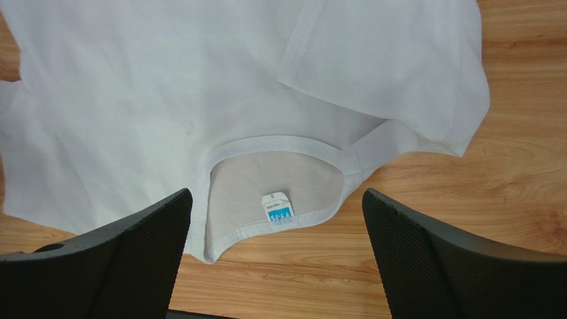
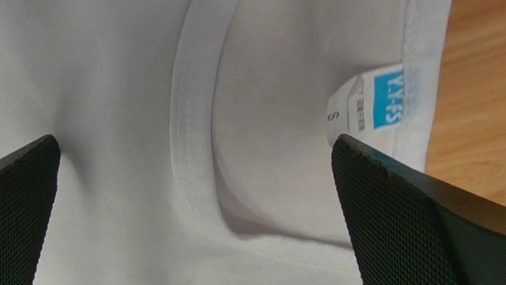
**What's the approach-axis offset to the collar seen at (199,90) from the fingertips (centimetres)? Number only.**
1.2

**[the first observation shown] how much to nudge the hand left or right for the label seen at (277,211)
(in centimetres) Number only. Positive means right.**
-0.2

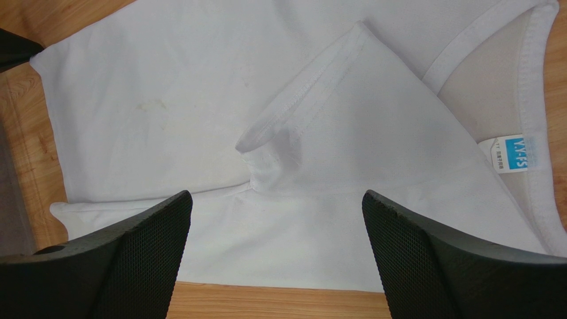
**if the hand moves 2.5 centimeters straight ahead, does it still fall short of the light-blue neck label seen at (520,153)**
Yes

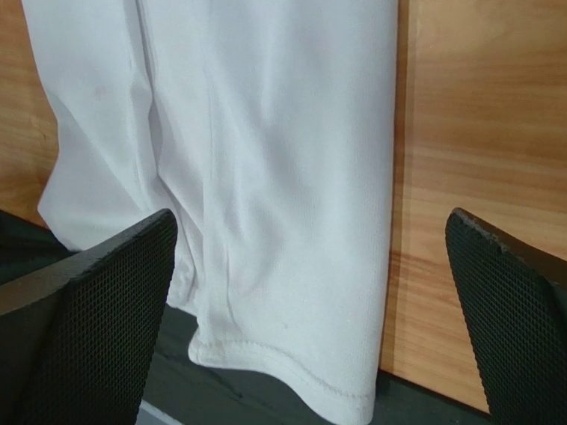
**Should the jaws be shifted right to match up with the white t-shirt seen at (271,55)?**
No

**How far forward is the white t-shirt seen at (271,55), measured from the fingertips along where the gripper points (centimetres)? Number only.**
9.1

